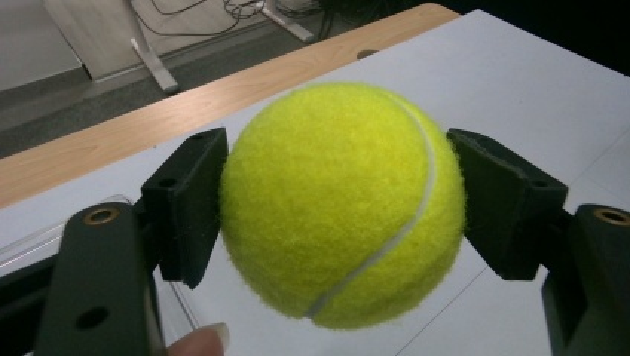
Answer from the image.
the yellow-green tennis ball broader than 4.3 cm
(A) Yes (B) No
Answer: (A)
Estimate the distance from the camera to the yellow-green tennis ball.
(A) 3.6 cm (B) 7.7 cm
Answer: (B)
